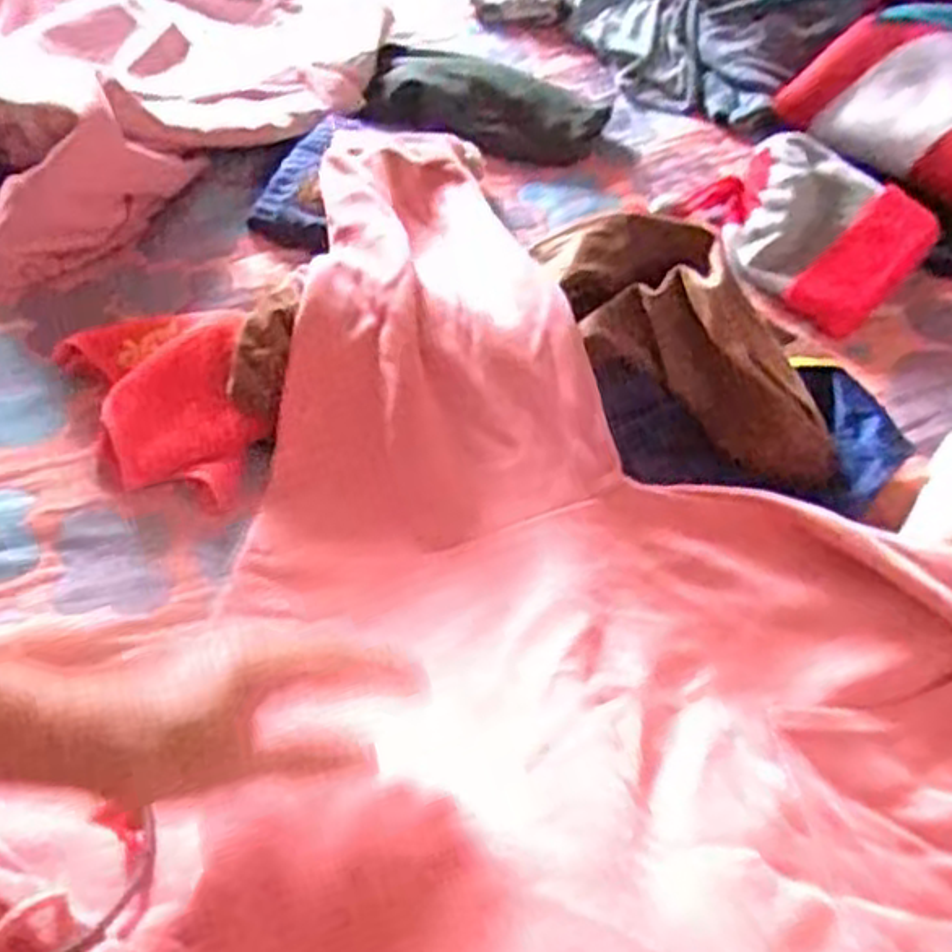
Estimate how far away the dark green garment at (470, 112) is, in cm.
105.6
